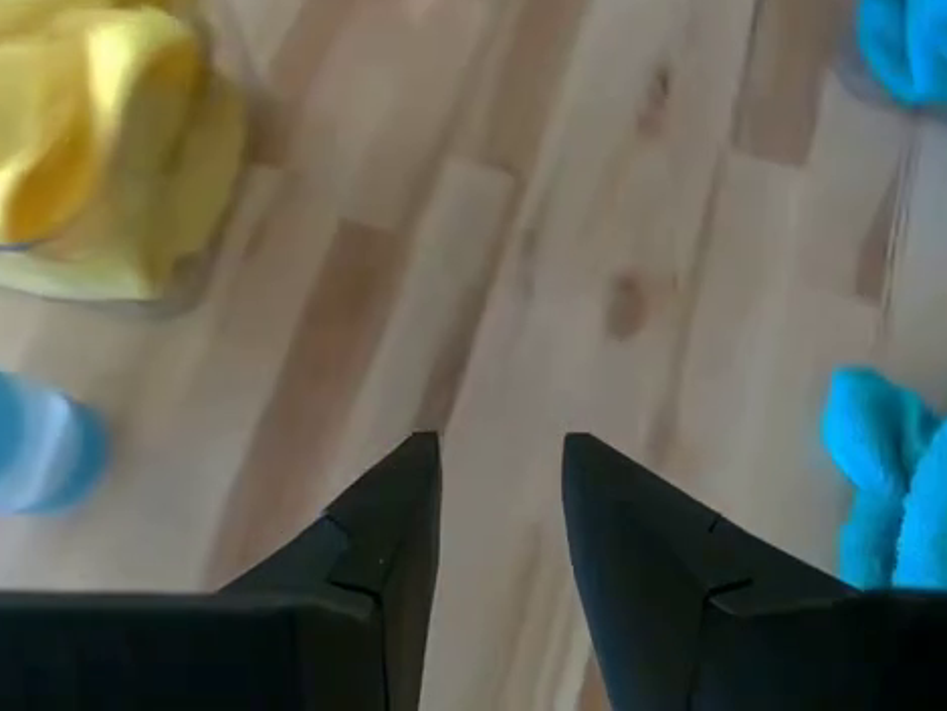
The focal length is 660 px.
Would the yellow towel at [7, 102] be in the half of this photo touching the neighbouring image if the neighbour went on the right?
no
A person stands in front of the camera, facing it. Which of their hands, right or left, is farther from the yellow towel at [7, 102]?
left
